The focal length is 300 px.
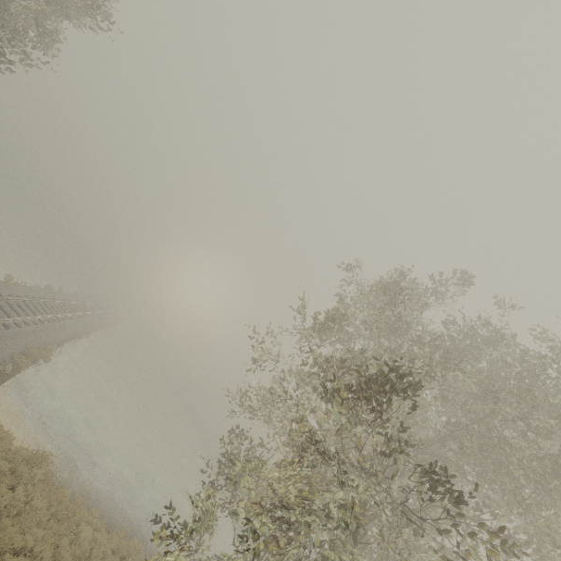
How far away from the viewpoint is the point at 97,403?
23744 millimetres

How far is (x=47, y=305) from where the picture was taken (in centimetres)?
2509

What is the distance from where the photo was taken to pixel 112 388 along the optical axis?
3032 centimetres

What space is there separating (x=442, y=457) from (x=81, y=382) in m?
25.5

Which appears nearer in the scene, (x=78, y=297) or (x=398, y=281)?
(x=398, y=281)

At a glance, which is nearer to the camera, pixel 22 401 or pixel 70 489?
pixel 70 489

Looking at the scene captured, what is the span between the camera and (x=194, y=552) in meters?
7.20

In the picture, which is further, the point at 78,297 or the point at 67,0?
the point at 78,297

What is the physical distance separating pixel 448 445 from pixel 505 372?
3733 mm

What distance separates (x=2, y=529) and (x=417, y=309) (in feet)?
48.5

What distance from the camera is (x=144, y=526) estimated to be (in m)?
16.1

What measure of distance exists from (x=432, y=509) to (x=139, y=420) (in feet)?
93.4

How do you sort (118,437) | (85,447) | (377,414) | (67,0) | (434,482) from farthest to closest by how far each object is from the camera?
(118,437) → (85,447) → (67,0) → (377,414) → (434,482)

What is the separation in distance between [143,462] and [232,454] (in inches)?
690

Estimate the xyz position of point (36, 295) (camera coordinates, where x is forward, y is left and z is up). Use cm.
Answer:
(2463, 2001, -128)

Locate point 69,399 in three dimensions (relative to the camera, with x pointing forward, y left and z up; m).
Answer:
(19.58, 13.85, -7.86)

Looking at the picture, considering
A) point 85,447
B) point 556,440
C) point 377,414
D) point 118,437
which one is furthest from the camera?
point 118,437

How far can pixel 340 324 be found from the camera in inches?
412

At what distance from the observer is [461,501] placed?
192 inches
